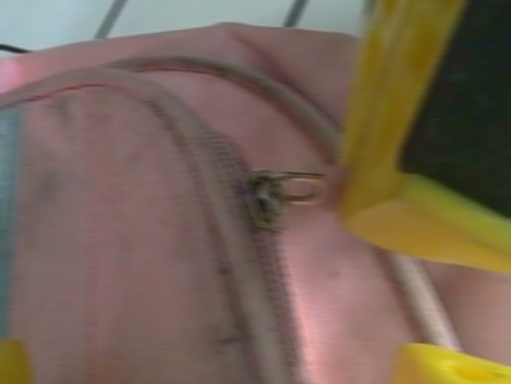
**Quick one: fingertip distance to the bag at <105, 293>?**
0.028 metres.

